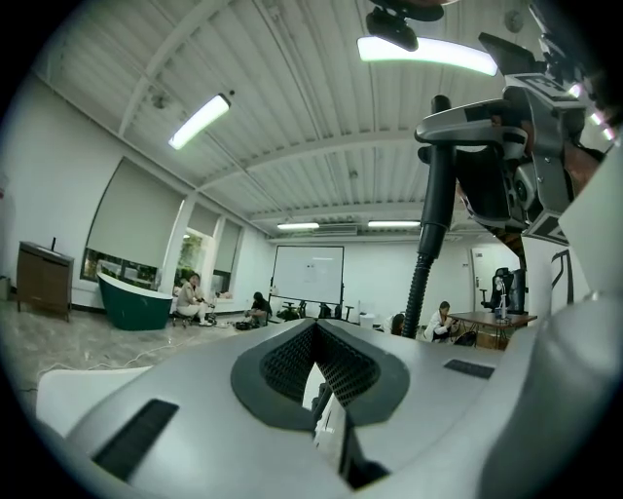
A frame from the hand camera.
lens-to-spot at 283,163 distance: 2.12 m
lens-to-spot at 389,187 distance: 2.40 m
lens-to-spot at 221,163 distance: 2.07 m
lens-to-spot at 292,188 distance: 2.74 m
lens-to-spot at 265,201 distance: 3.24 m
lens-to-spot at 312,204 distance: 3.24 m
